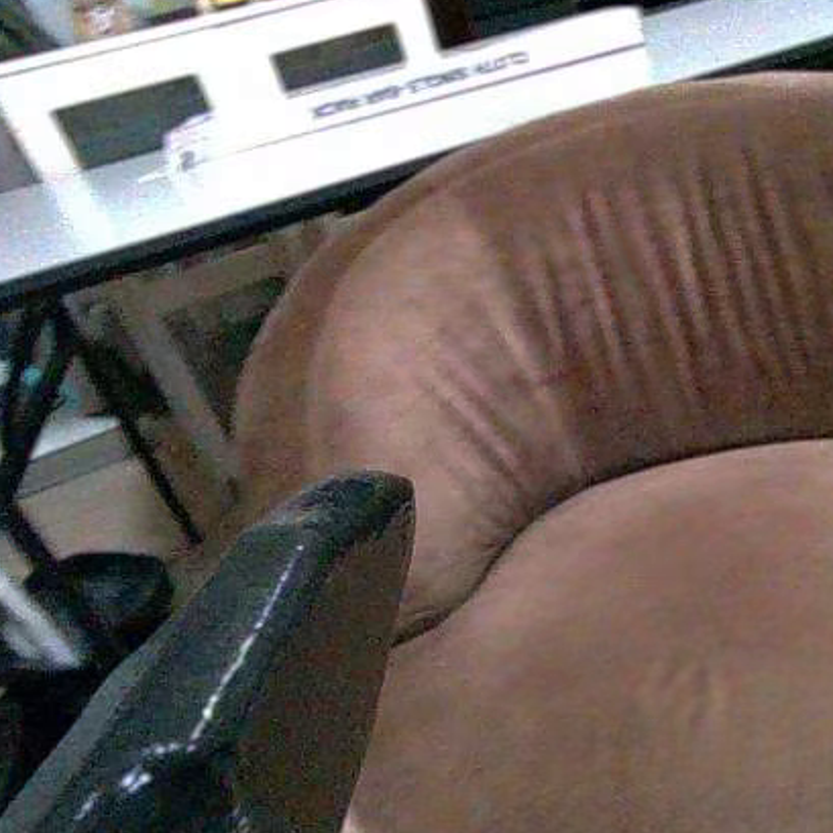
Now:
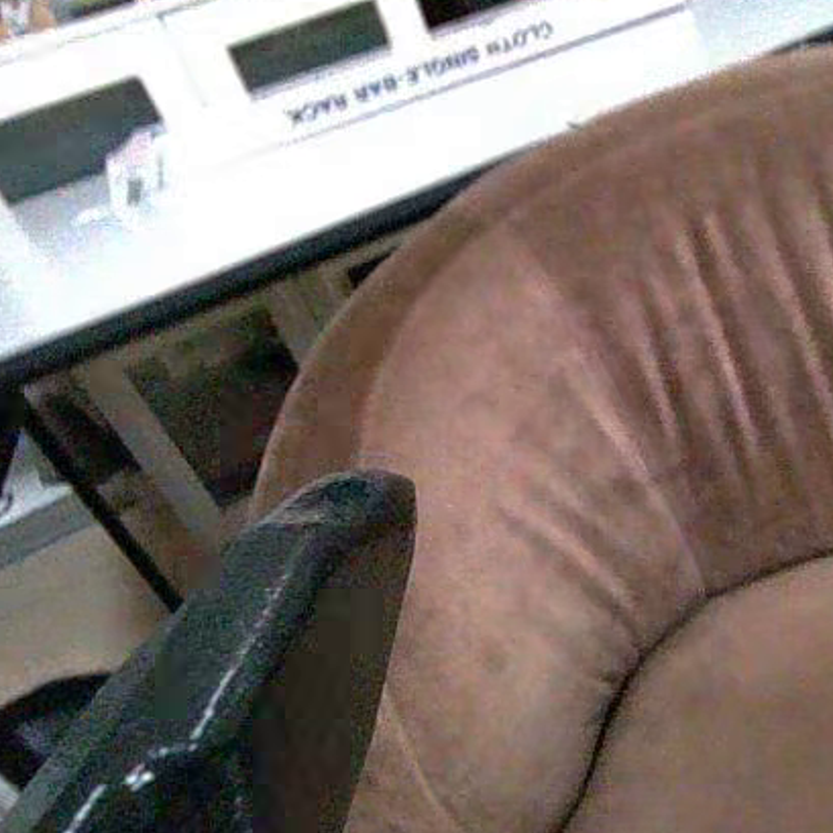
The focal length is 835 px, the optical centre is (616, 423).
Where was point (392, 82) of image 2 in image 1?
[395, 91]
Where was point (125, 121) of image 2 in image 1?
[183, 108]
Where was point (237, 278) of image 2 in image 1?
[256, 216]
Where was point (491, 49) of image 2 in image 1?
[477, 70]
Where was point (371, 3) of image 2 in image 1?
[392, 27]
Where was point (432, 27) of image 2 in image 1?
[443, 49]
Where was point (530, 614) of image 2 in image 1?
[435, 453]
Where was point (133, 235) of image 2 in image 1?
[180, 192]
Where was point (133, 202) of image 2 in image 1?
[183, 170]
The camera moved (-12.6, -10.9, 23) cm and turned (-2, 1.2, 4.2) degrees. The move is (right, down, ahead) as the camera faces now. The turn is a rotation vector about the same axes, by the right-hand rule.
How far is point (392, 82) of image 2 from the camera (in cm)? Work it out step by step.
In image 1: (395, 91)
Lens distortion: small
With the camera's turn undone = (395, 91) rotated by (2, -1.2, -4.2) degrees = (347, 73)
Disparity in x = 347 - 392 = -45 px
Pixels from centre = 347 - 616 = -269 px
Depth = (focal length * move right - pixels from centre * move ahead) / disparity = (835 * (-12.6) - (-269) * 23) / (-45) = (-10521 - (-6187)) / (-45) = -4334 / (-45) = 96.3 cm
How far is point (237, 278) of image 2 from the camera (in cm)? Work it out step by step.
In image 1: (256, 216)
Lens distortion: small
With the camera's turn undone = (256, 216) rotated by (2, -1.2, -4.2) degrees = (216, 211)
Disparity in y = 211 - 278 = -67 px
Pixels from centre = 211 - 423 = -212 px
Depth = (focal length * move down - pixels from centre * move ahead) / disparity = (835 * (-10.9) - (-212) * 23) / (-67) = (-9101.5 - (-4876)) / (-67) = -4225.5 / (-67) = 63.1 cm
